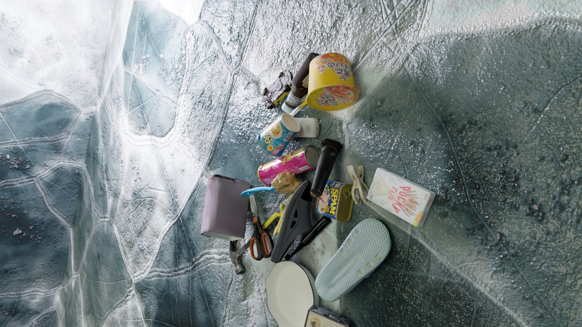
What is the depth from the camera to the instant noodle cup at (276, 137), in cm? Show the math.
Opposite edges: (294, 117), (265, 151)
Physical size parallel to the image plane: about 13.2 cm
Size in pixels = sqrt((294 - 265)^2 + (151 - 117)^2) = 45 px
Focal length: about 420 px
Distance from the camera = focal length * physical size / size in pixels = 420 * 13.2 / 45 = 123.2 cm
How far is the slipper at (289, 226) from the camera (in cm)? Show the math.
Opposite edges: (309, 180), (274, 262)
Physical size parallel to the image plane: about 25.5 cm
Size in pixels = sqrt((309 - 274)^2 + (262 - 180)^2) = 89 px
Distance from the camera = focal length * physical size / size in pixels = 420 * 25.5 / 89 = 120.3 cm
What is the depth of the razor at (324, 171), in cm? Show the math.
Opposite edges: (330, 139), (317, 197)
Physical size parallel to the image plane: about 16.1 cm
Size in pixels = sqrt((330 - 317)^2 + (197 - 139)^2) = 59 px
Distance from the camera = focal length * physical size / size in pixels = 420 * 16.1 / 59 = 114.6 cm
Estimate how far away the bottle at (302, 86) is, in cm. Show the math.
Opposite edges: (312, 52), (289, 113)
Physical size parallel to the image plane: about 19.1 cm
Size in pixels = sqrt((312 - 289)^2 + (113 - 52)^2) = 65 px
Distance from the camera = focal length * physical size / size in pixels = 420 * 19.1 / 65 = 123.4 cm
